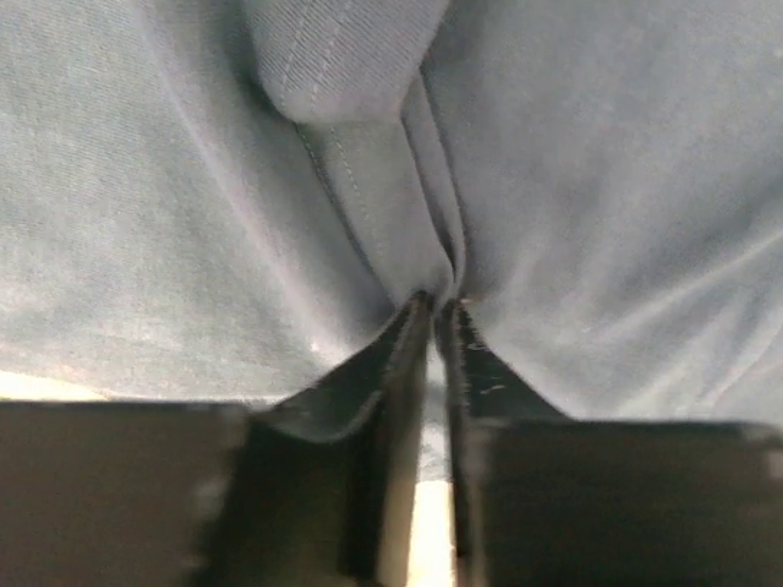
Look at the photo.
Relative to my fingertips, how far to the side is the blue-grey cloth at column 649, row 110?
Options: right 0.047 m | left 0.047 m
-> right 0.047 m
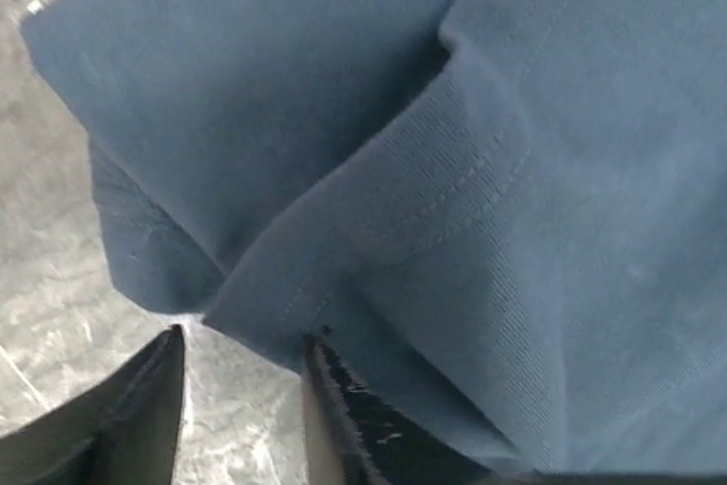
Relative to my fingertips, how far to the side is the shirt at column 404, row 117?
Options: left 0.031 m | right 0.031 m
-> right 0.031 m
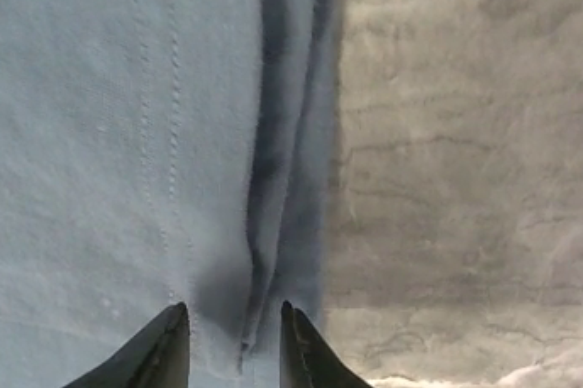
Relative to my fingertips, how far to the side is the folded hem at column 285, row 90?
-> Right 0.010 m.
